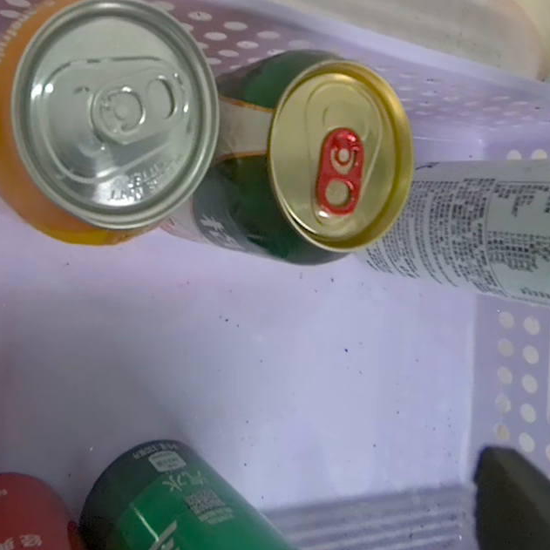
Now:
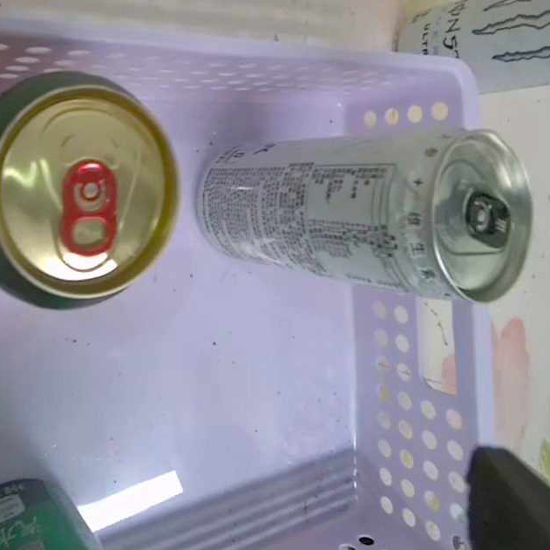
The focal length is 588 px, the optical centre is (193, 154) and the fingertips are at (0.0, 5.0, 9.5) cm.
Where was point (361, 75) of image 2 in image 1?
[526, 109]
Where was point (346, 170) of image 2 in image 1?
[538, 186]
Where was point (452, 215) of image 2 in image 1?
out of view
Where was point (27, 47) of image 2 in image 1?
[260, 30]
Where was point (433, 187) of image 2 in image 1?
out of view
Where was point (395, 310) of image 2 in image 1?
[524, 350]
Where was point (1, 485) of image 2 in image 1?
[154, 441]
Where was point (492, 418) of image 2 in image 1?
out of view
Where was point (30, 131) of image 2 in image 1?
[300, 94]
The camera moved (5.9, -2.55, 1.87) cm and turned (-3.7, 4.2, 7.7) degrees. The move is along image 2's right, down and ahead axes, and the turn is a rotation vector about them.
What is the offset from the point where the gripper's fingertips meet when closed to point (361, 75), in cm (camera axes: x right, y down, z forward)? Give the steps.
In image 1: (526, 109)
Lens distortion: small
Without the rotation = (526, 109) rotated by (3.7, -4.2, -7.7) degrees = (463, 33)
Disparity in x = 463 - 361 = 102 px
Pixels from centre = 463 - 193 = 270 px
Depth = (focal length * move right - pixels from centre * move ahead) / disparity = (588 * 5.9 - 270 * 1.87) / 102 = (3469.2 - 504.9) / 102 = 2964.3 / 102 = 29.1 cm
Right of the camera ≈ 8.3 cm
Down from the camera ≈ -3.6 cm
From the fingertips = (right, down, depth) - fingertips = (8.3, -3.6, 29.1) - (0.0, 5.0, 9.5) = (8.3, -8.6, 19.6) cm
Is that point where the fingertips would close? no
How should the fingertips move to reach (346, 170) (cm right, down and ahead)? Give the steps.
In image 1: (538, 186)
Lens distortion: small
Without the rotation = (538, 186) rotated by (3.7, -4.2, -7.7) degrees = (481, 106)
Disparity in x = 481 - 346 = 135 px
Pixels from centre = 481 - 193 = 288 px
Depth = (focal length * move right - pixels from centre * move ahead) / disparity = (588 * 5.9 - 288 * 1.87) / 135 = (3469.2 - 538.56) / 135 = 2930.64 / 135 = 21.7 cm
Right of the camera = (x - centre x) * depth / focal length = (346 - 193) * 21.7 / 588 = 5.6 cm
Down from the camera = (y - centre y) * depth / focal length = (170 - 154) * 21.7 / 588 = 0.6 cm
From the fingertips = (right, down, depth) - fingertips = (5.6, 0.6, 21.7) - (0.0, 5.0, 9.5) = (5.6, -4.4, 12.2) cm
Is that point where the fingertips would close? no
